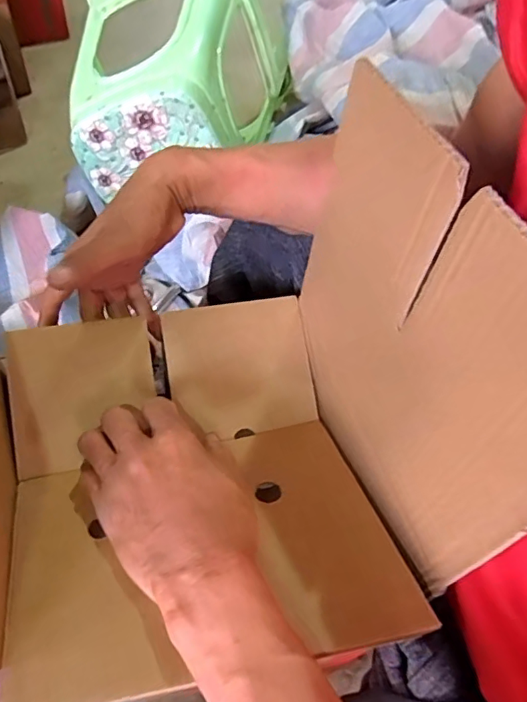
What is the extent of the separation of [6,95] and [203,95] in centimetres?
117.6

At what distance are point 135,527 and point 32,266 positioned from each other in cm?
86.4

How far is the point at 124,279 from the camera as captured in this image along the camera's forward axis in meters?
0.446

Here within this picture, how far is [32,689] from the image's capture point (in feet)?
0.764

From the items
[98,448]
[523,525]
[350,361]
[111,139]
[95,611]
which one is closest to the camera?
[523,525]

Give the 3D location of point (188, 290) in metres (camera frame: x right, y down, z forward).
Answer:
(-0.166, -0.115, 1.043)

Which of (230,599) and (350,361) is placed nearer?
(230,599)

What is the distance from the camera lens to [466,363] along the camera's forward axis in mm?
248

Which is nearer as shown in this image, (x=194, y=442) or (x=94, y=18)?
(x=194, y=442)

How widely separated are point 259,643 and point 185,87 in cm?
91.0

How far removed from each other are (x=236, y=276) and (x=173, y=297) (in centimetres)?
55.7

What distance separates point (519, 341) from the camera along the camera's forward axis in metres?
0.218

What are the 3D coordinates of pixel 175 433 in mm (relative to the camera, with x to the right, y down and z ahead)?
(-59, 54, 313)

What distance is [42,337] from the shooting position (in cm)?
37.7

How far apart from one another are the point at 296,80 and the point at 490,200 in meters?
1.190

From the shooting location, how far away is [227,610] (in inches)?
9.38

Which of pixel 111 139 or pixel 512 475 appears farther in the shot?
pixel 111 139

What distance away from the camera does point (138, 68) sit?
36.54 inches

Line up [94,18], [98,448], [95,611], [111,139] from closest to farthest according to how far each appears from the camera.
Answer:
[95,611], [98,448], [111,139], [94,18]

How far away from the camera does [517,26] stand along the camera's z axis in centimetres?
29.9

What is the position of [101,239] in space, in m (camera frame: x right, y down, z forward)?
(-0.120, -0.077, 0.358)

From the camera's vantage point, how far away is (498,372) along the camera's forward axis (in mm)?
231
